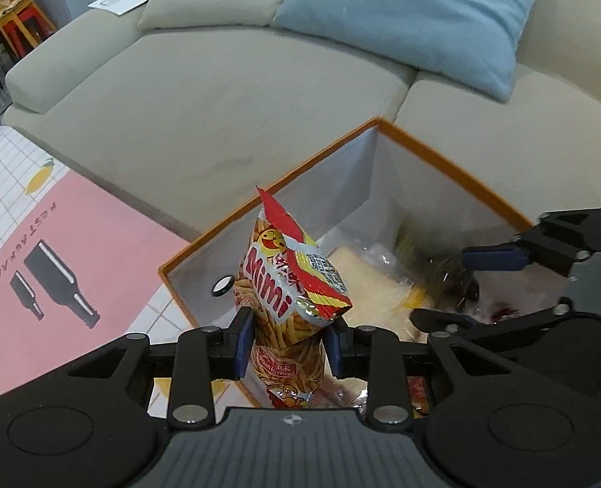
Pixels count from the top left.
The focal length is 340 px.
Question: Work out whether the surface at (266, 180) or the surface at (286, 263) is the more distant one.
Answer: the surface at (266, 180)

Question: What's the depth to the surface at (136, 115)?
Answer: about 19.5in

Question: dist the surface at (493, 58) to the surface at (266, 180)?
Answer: about 15.3in

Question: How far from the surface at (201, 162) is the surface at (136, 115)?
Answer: about 7.8in

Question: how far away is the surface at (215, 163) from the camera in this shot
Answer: about 16.3in

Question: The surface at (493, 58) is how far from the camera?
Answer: about 15.6in

